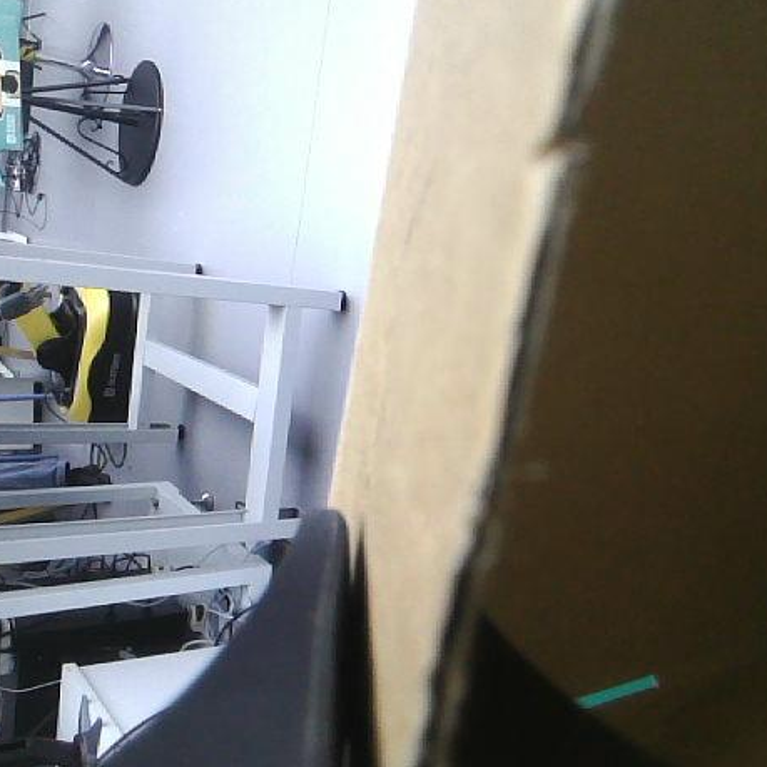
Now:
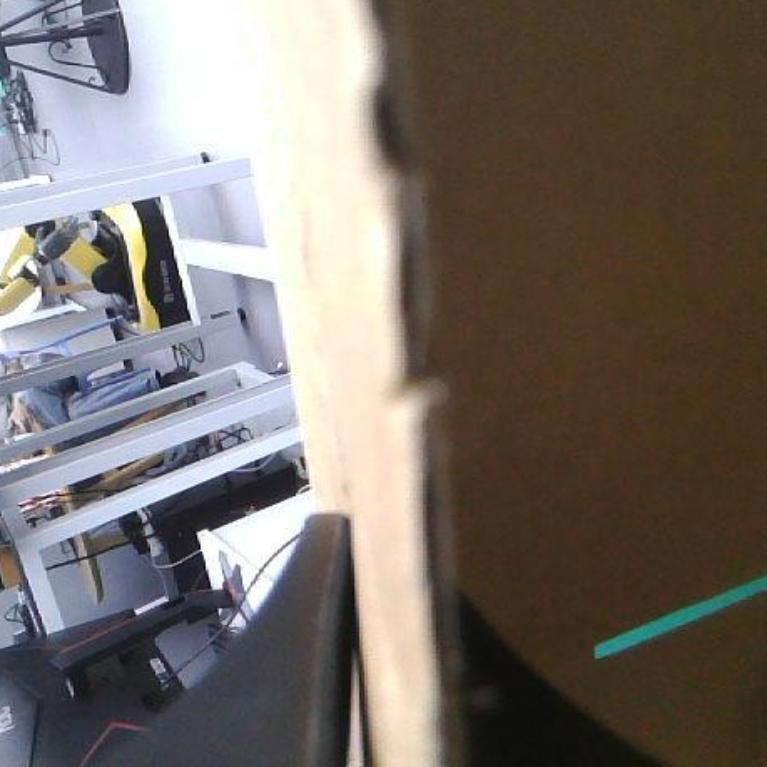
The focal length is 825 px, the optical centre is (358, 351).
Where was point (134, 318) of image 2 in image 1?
[65, 402]
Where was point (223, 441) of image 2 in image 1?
[118, 563]
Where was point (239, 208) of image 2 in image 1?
[217, 327]
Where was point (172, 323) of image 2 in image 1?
[104, 420]
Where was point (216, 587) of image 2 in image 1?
[64, 738]
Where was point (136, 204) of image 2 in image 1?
[111, 293]
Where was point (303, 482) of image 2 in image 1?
[191, 634]
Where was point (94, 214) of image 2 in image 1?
[64, 289]
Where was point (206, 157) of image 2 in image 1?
[199, 269]
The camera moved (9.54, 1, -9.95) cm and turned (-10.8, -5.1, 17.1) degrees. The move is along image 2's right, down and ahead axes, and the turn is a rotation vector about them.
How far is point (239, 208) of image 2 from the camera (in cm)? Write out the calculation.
Match in image 1: (217, 327)
Lens distortion: small
Without the rotation = (217, 327) rotated by (10.8, 5.1, -17.1) degrees = (265, 205)
Shift in x = 265 − 239 = 26 px
Pixels from centre = 265 − 358 = -93 px
Depth = (focal length × move right − pixels from centre × move ahead) ÷ shift = (825 × 9.54 − (-93) × (-9.95)) ÷ 26 = (7870.5 − 925.35) ÷ 26 = 6945.15 ÷ 26 = 267.1 cm
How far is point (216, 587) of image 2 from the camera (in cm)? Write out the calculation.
Match in image 1: (64, 738)
Lens distortion: small
Without the rotation = (64, 738) rotated by (10.8, 5.1, -17.1) degrees = (254, 609)
Shift in x = 254 − 216 = 38 px
Pixels from centre = 254 − 358 = -104 px
Depth = (focal length × move right − pixels from centre × move ahead) ÷ shift = (825 × 9.54 − (-104) × (-9.95)) ÷ 38 = (7870.5 − 1034.8) ÷ 38 = 6835.7 ÷ 38 = 179.9 cm
